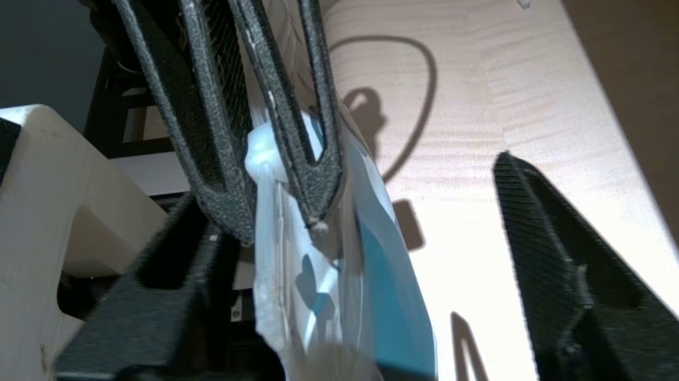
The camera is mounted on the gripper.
(1) How far away from the viewer does the point at <29, 288> sit (m)? No need to be exact. Reply in plain English.
Solution: Roughly 0.21 m.
(2) In terms of distance to the camera, which is greater: the point at <456, 102> or the point at <180, 91>? Reply in plain English.
Solution: The point at <456, 102> is the farther one.
(3) Would you say the point at <36, 155> is behind the point at <655, 271>, depth-wise, from the camera's view?
Solution: No.
(4) What's the camera depth reading for the point at <282, 101> (m)? No need to be exact. Reply in plain English.
Solution: 0.08 m from the camera.
(5) How much distance separates the camera from the point at <73, 264> (m)? No need to be exact. Reply in plain English.
Solution: Roughly 0.33 m from the viewpoint.
